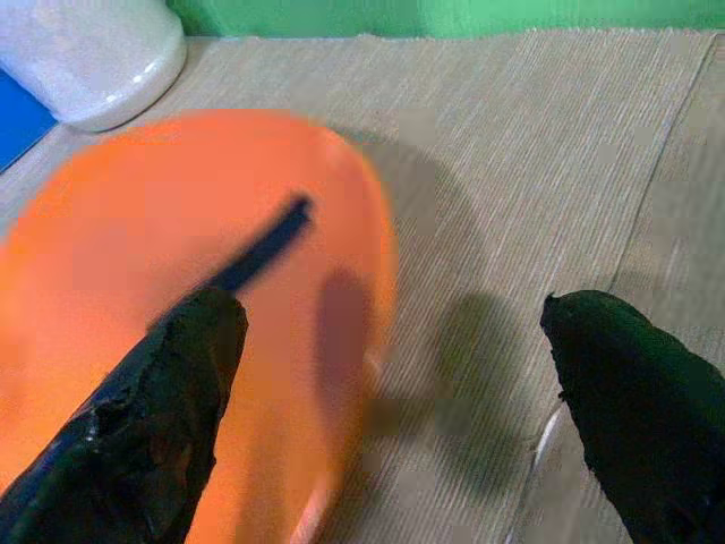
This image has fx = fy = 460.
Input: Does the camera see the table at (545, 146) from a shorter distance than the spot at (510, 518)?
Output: No.
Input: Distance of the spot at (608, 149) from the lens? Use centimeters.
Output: 15.2 cm.
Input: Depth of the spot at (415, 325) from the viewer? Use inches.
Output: 5.6 in.
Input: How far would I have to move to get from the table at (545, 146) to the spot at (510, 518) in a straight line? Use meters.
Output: 0.119 m.
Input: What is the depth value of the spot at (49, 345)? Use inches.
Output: 7.8 in.
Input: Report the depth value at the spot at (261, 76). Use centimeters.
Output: 26.2 cm.
